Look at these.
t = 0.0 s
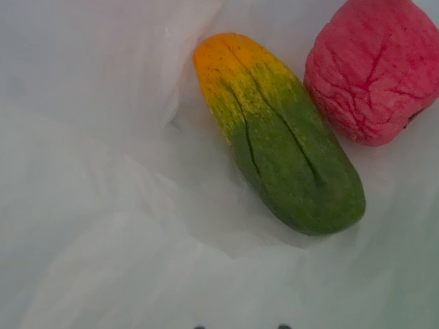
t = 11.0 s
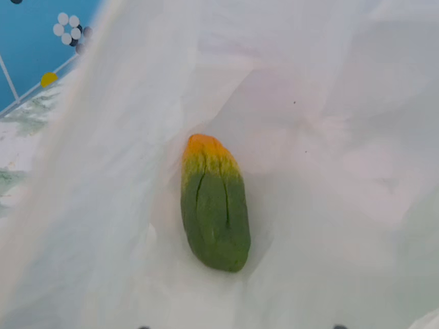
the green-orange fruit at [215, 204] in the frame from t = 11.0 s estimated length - 0.111 metres
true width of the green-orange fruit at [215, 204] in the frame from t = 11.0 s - 0.052 metres
